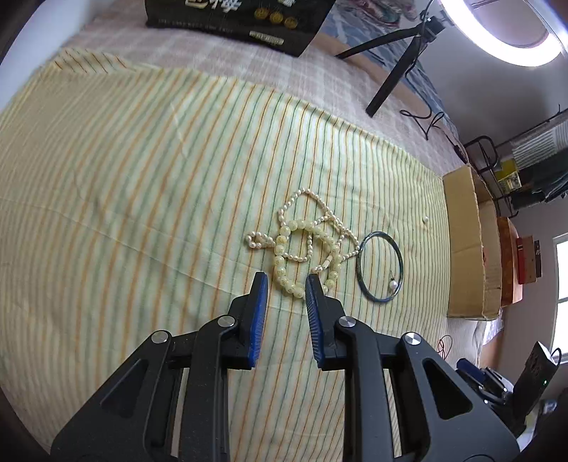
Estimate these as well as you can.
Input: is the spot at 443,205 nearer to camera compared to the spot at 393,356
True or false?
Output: false
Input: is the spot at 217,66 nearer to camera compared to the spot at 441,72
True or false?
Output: true
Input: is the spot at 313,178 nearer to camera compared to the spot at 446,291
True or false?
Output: true
